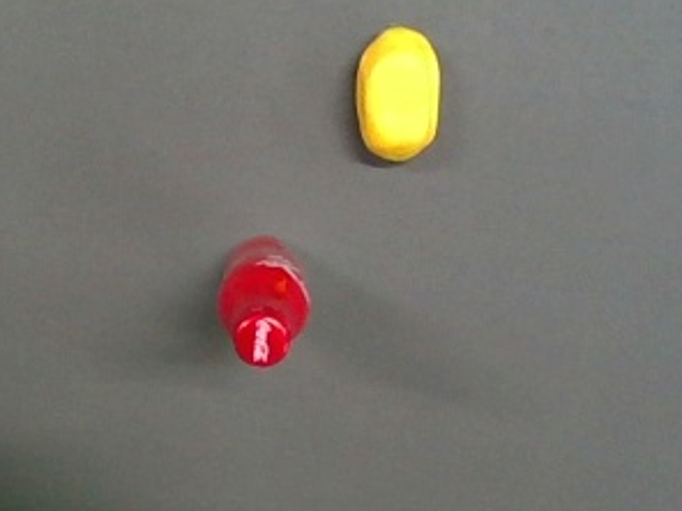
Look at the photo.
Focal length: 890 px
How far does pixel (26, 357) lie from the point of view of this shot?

59.9 centimetres

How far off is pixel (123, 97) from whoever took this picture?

57.8 centimetres

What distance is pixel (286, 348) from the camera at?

43.0 centimetres

